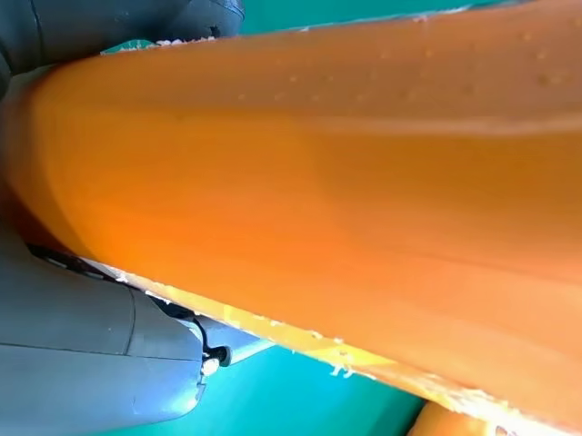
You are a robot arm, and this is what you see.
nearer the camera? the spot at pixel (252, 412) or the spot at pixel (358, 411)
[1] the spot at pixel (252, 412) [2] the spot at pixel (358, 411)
1

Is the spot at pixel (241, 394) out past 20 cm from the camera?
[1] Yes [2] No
1

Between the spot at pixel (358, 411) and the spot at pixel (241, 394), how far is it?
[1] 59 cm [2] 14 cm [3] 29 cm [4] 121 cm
2

